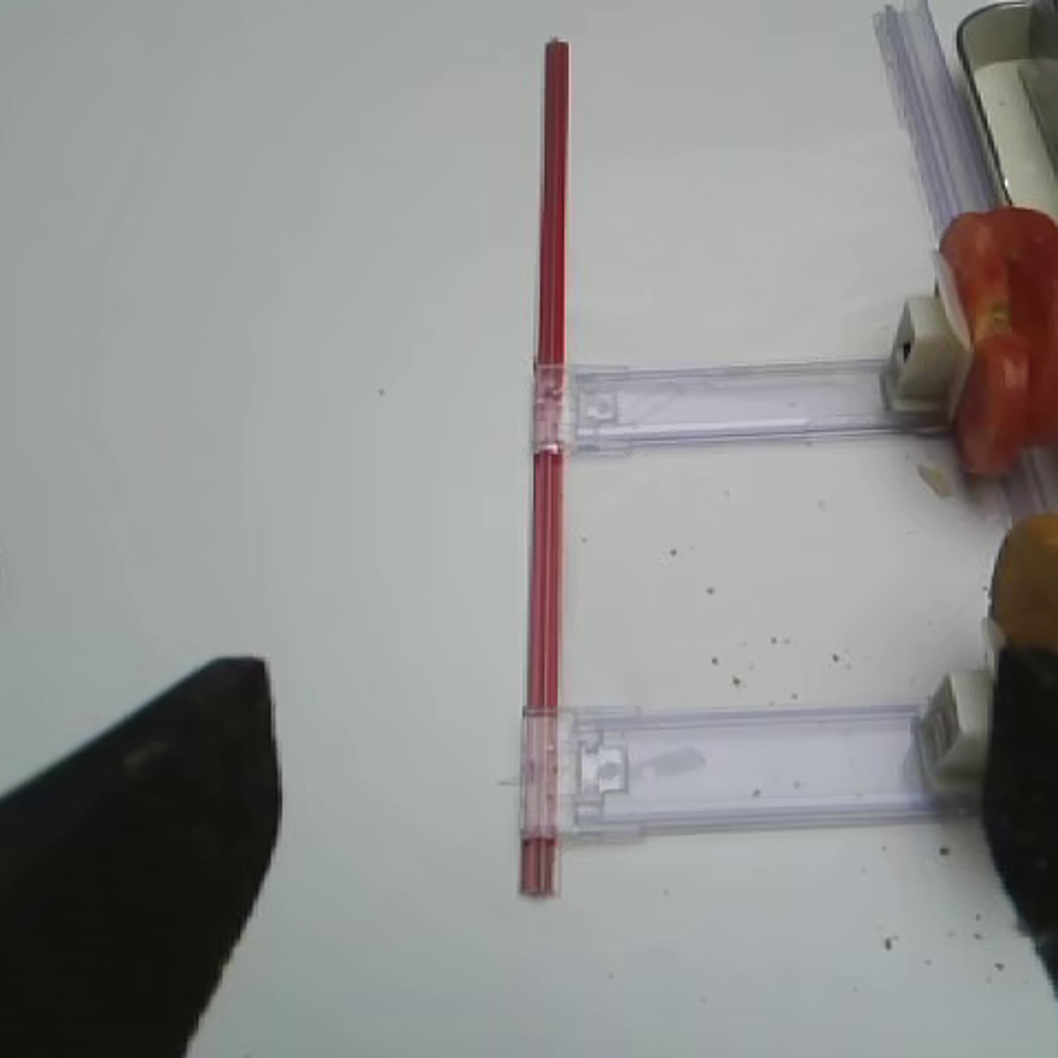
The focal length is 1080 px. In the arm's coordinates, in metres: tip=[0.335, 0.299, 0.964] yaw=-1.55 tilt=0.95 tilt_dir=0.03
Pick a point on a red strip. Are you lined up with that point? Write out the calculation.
Red strip: at (547, 497)
Spot straight below the gripper: (635, 997)
Gap right in the image ≈ -0.029 m
Gap up in the image ≈ 0.159 m
Image right, in the arm's axes = (cos(yaw), sin(yaw)) = (cos(-1.55), sin(-1.55)) = (0.021, -1.000)
Image up, in the arm's axes = (-sin(yaw), cos(yaw)) = (1.000, 0.021)
Move = gap right * image right + gap up * image up = -0.029 * (0.021, -1.000) + 0.159 * (1.000, 0.021) = (0.158, 0.032) m
Target = tip + move = (0.335, 0.299) + (0.158, 0.032) = (0.493, 0.331) m
Length of the move = sqrt(0.158^2 + 0.032^2) = 0.161 m
Lined up (within 0.02 m)? 0.161 >= 0.02, so no
